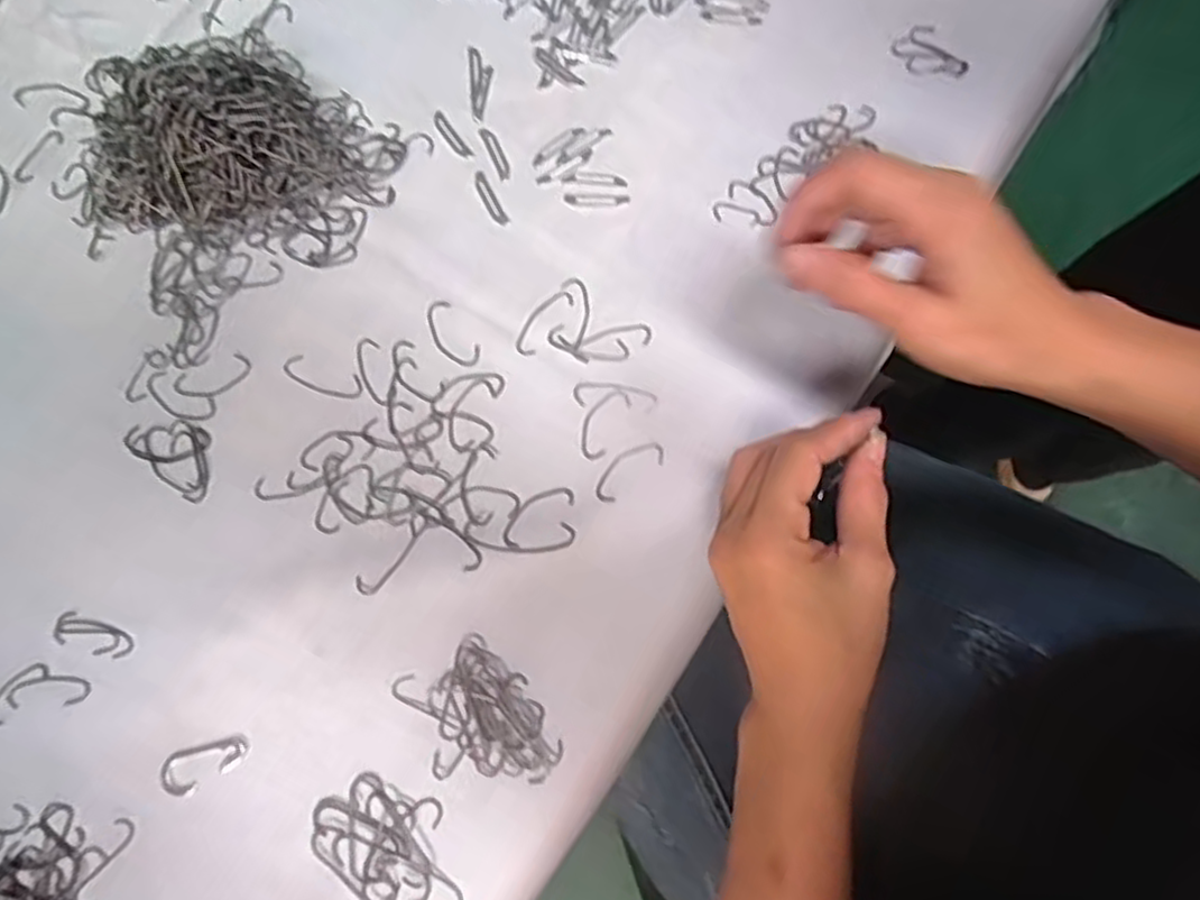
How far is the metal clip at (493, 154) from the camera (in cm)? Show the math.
Endpoints: (484, 128), (508, 179)
Real span: about 3.0 cm
Span in the image = sqrt((508 - 484)^2 + (179 - 128)^2) = 56 px
Focal length: about 760 px
Distance = focal length * real span / span in the image = 760 * 3.0 / 56 = 40.7 cm
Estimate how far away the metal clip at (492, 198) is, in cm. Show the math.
Endpoints: (475, 172), (504, 226)
Real span: about 3.2 cm
Span in the image = sqrt((504 - 475)^2 + (226 - 172)^2) = 61 px
Distance = focal length * real span / span in the image = 760 * 3.2 / 61 = 39.9 cm
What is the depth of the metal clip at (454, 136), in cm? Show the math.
Endpoints: (434, 114), (468, 158)
Real span: about 3.0 cm
Span in the image = sqrt((468 - 434)^2 + (158 - 114)^2) = 56 px
Distance = focal length * real span / span in the image = 760 * 3.0 / 56 = 40.7 cm
